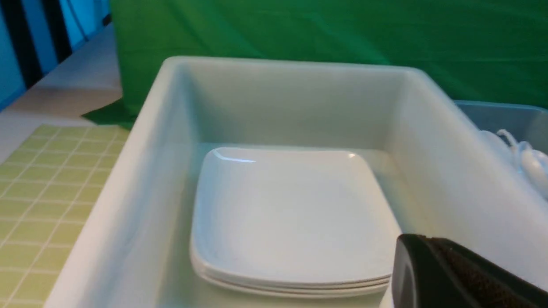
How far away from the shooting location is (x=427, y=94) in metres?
0.544

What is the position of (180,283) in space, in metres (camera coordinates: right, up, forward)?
(-0.100, -0.139, 0.430)

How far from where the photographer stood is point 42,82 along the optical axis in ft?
2.726

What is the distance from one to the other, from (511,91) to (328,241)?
442 mm

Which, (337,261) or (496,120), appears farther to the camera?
(496,120)

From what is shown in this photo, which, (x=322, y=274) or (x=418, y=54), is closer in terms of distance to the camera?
(x=322, y=274)

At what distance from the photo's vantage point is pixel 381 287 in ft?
1.342

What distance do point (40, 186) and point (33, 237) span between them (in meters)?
0.104

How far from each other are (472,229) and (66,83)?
794 mm

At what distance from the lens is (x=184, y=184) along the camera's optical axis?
53.7 centimetres

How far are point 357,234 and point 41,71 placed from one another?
77.7cm

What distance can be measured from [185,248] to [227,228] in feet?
0.187

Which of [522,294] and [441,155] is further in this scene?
[441,155]

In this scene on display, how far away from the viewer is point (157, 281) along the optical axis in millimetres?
422

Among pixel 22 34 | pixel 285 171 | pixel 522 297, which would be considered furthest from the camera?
pixel 22 34

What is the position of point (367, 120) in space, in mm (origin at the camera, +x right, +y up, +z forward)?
(144, 52, 614)

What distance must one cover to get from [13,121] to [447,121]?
0.687 m

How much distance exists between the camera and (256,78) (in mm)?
565

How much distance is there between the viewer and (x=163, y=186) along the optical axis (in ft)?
1.445

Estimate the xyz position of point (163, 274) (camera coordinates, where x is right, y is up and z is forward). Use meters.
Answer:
(-0.120, -0.131, 0.436)

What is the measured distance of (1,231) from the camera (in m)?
0.478

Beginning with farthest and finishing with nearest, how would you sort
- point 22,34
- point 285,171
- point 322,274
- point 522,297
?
point 22,34 > point 285,171 > point 322,274 > point 522,297

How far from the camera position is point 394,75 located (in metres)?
0.581
